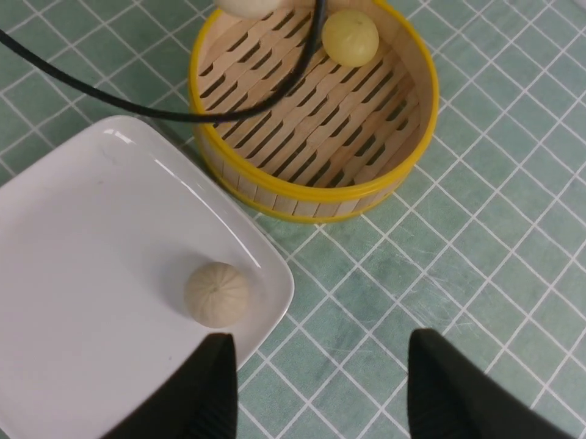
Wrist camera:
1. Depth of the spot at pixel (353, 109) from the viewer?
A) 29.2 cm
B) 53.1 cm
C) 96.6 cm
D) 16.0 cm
B
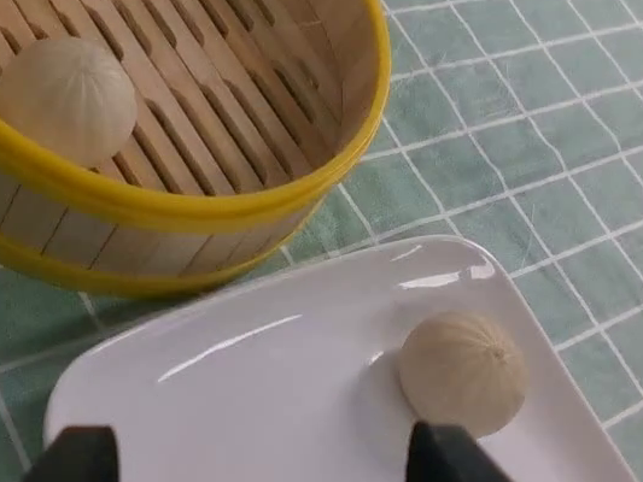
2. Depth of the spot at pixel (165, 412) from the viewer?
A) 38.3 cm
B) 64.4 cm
A
